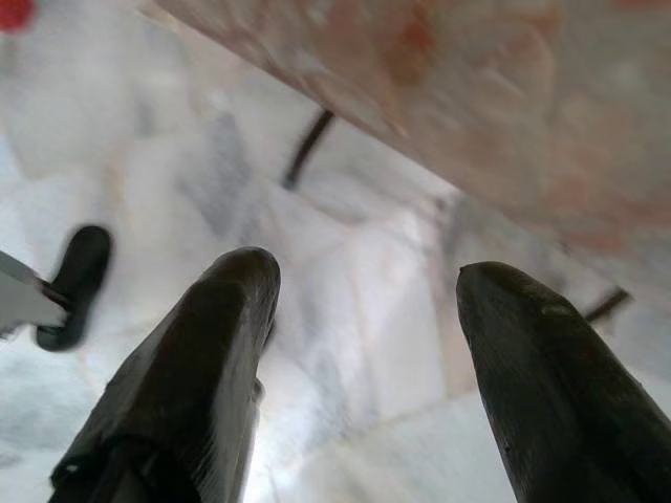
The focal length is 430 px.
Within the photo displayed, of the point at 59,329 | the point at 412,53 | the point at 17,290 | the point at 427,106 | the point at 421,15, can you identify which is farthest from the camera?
the point at 59,329

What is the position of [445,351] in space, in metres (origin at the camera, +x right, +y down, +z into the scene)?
(0.187, 0.168, 0.671)

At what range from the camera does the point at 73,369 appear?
0.64 m

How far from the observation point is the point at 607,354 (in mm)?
64

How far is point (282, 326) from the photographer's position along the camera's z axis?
0.66m

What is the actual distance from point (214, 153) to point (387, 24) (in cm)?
46.3

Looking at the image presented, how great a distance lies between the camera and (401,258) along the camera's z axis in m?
0.68

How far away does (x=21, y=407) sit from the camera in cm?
63.3

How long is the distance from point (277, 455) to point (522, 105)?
59.9 cm

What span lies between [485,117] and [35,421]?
736 millimetres

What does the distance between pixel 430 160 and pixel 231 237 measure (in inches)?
14.44

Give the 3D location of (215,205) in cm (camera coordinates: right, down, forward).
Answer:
(-17.9, -6.4, 66.6)

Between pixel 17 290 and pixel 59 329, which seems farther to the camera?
pixel 59 329

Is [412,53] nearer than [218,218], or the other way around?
[412,53]

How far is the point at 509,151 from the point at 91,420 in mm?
326

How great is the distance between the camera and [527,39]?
21.8 centimetres

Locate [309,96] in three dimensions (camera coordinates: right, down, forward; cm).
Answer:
(-1.9, -14.9, 41.9)

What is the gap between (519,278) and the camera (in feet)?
0.28

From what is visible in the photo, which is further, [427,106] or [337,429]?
[337,429]

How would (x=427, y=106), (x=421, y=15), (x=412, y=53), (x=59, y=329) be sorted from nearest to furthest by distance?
(x=421, y=15), (x=412, y=53), (x=427, y=106), (x=59, y=329)

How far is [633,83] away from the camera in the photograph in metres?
0.21

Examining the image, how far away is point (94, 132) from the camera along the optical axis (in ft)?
2.19

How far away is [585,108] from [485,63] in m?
0.06
